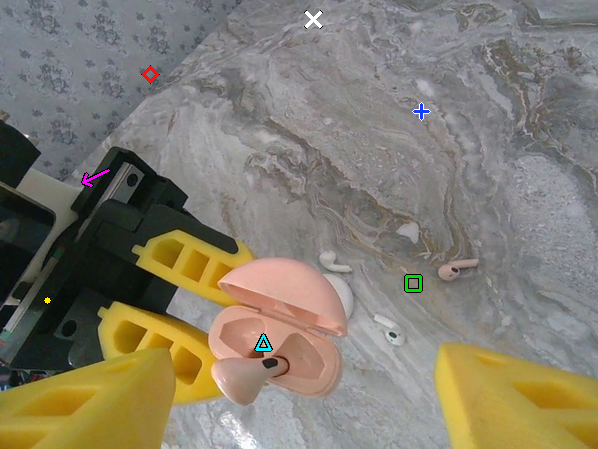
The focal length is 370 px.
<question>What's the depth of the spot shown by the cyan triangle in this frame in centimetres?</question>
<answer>12.9 cm</answer>
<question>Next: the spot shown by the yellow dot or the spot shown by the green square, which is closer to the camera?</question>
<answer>The spot shown by the yellow dot</answer>
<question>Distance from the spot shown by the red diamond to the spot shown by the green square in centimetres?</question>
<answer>61.3 cm</answer>
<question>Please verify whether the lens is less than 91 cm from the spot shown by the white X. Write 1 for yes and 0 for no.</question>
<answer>1</answer>
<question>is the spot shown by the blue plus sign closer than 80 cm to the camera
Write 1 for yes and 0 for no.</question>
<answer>1</answer>
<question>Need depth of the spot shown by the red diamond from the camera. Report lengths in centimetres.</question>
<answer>66.8 cm</answer>
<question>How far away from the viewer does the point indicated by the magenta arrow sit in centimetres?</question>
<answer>57.5 cm</answer>
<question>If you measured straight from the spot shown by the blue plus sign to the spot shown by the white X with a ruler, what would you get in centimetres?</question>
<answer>27.4 cm</answer>
